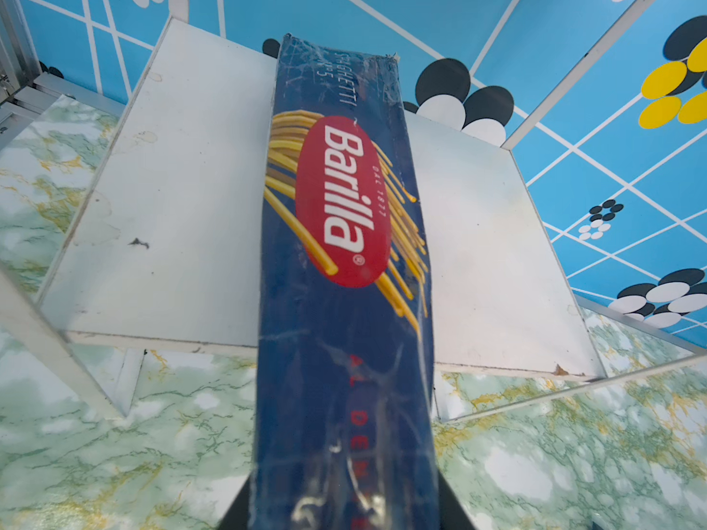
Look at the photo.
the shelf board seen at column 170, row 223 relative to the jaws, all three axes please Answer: 7.3 centimetres to the left, then 4.1 centimetres up, then 7.2 centimetres forward
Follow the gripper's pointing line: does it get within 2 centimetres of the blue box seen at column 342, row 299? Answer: no
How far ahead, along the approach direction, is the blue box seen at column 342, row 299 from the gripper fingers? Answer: about 0.7 centimetres
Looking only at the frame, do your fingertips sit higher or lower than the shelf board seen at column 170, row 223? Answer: lower
